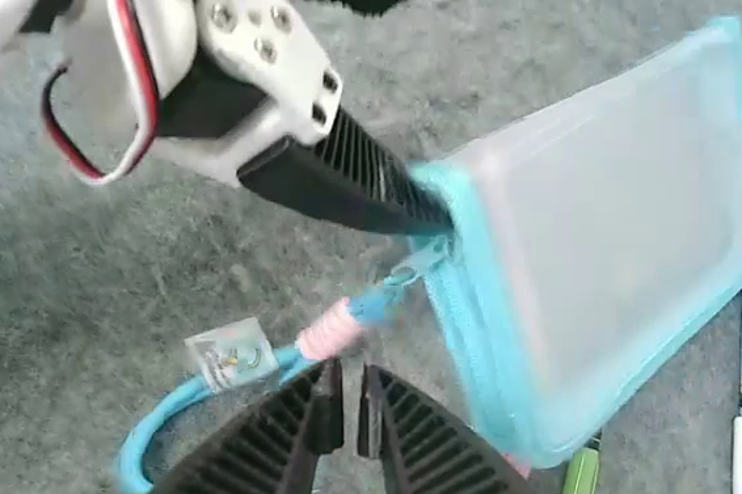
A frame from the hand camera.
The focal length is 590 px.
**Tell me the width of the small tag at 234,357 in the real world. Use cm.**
Around 3.0 cm

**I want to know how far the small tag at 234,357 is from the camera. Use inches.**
Around 9.8 in

